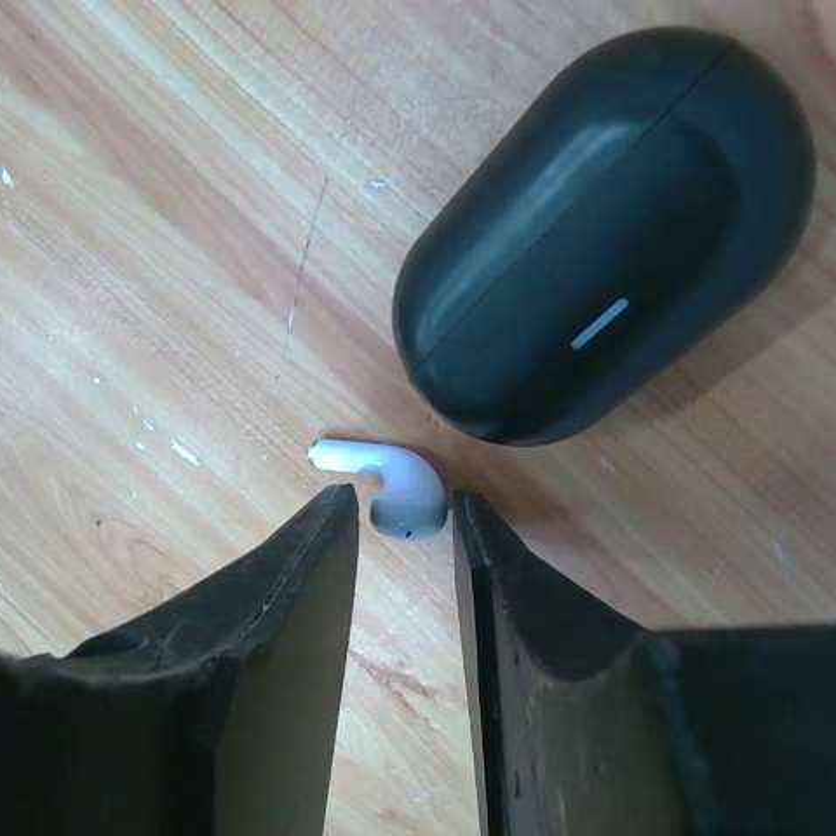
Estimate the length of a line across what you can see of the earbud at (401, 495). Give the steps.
Actual size ≈ 2.6 cm
Opposite edges: (348, 441), (436, 531)
Size in the image = √((436 - 348)² + (531 - 441)²) = 126 px
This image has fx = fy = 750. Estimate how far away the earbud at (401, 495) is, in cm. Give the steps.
Depth = focal length × actual size / size in the image = 750 × 2.6 / 126 = 15.5 cm
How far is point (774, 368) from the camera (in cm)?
11.7
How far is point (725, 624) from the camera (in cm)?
14.4
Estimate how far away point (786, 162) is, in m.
0.088
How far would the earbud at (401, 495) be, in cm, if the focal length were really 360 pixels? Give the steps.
Depth = focal length × actual size / size in the image = 360 × 2.6 / 126 = 7.4 cm
